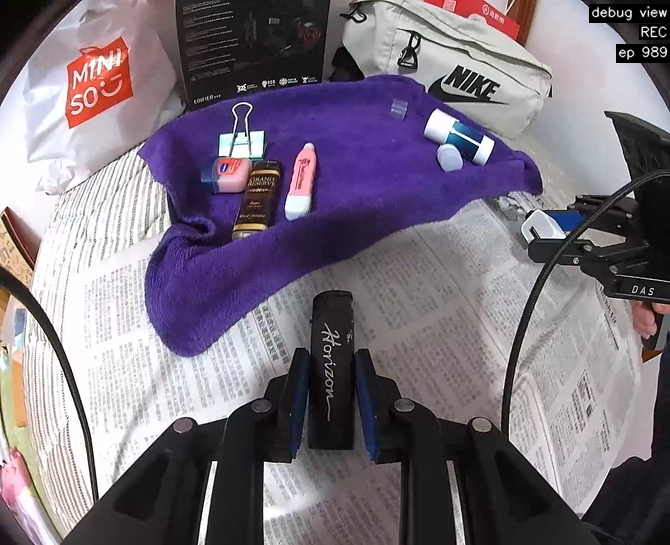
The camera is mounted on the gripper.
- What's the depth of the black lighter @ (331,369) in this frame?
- Around 11.4 cm
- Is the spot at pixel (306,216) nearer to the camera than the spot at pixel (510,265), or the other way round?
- The spot at pixel (306,216)
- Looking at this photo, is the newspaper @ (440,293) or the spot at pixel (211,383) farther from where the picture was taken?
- The newspaper @ (440,293)
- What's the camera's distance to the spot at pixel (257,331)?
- Around 13.2 cm
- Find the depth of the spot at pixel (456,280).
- Around 15.7 cm
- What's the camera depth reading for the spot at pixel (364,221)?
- Around 13.9 cm
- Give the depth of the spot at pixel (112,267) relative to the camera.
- Around 13.8 cm
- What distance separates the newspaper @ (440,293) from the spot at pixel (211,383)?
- Around 14.2 cm
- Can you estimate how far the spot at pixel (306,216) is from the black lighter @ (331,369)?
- Around 7.3 cm
